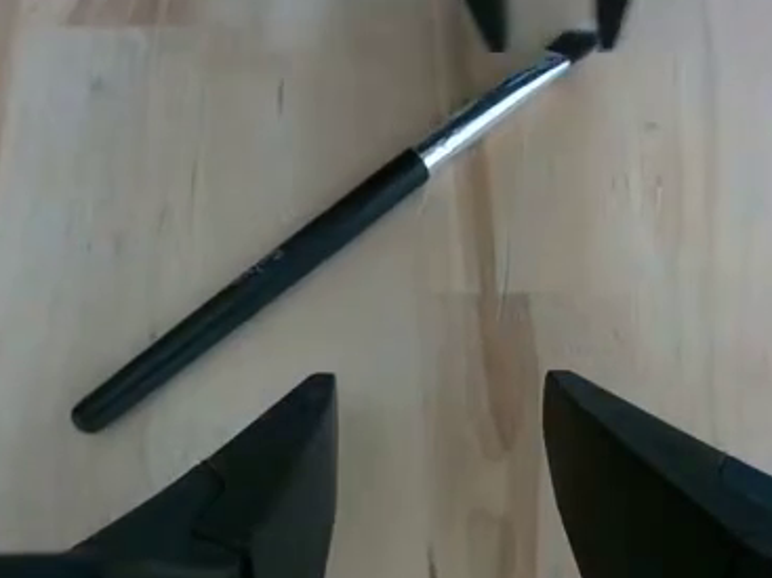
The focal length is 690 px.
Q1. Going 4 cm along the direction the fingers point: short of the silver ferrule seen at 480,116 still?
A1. yes

